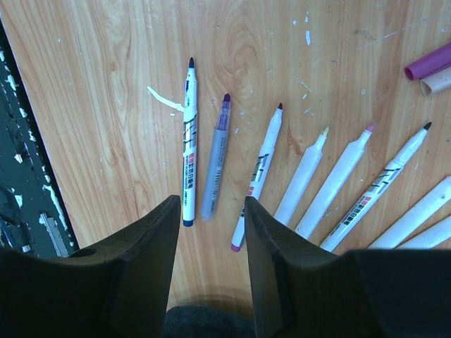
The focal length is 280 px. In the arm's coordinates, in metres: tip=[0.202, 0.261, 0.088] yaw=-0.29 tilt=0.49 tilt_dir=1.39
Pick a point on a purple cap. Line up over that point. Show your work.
Purple cap: at (435, 61)
Spot straight below the gripper: (219, 160)
Offset right in the picture: about 0.136 m
Offset up in the picture: about 0.071 m
Picture right, in the arm's axes = (cos(yaw), sin(yaw)) = (cos(-0.29), sin(-0.29)) = (0.958, -0.286)
Picture up, in the arm's axes = (-sin(yaw), cos(yaw)) = (0.286, 0.958)
Move = offset right * picture right + offset up * picture up = 0.136 * (0.958, -0.286) + 0.071 * (0.286, 0.958) = (0.151, 0.029) m
New position = tip + move = (0.202, 0.261) + (0.151, 0.029) = (0.353, 0.290) m
Length of the move = sqrt(0.151^2 + 0.029^2) = 0.154 m
Lined up before moving (within 0.02 m)? 0.154 >= 0.02, so no
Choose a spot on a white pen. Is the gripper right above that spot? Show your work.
White pen: at (395, 165)
Spot straight below the gripper: (219, 160)
Offset right in the picture: about 0.130 m
Offset up in the picture: about -0.001 m
Picture right, in the arm's axes = (cos(yaw), sin(yaw)) = (cos(-0.29), sin(-0.29)) = (0.958, -0.286)
Picture up, in the arm's axes = (-sin(yaw), cos(yaw)) = (0.286, 0.958)
Move = offset right * picture right + offset up * picture up = 0.130 * (0.958, -0.286) + (-0.001) * (0.286, 0.958) = (0.124, -0.038) m
New position = tip + move = (0.202, 0.261) + (0.124, -0.038) = (0.326, 0.223) m
Length of the move = sqrt(0.124^2 + (-0.038)^2) = 0.130 m
Lined up (within 0.02 m)? 0.130 >= 0.02, so no
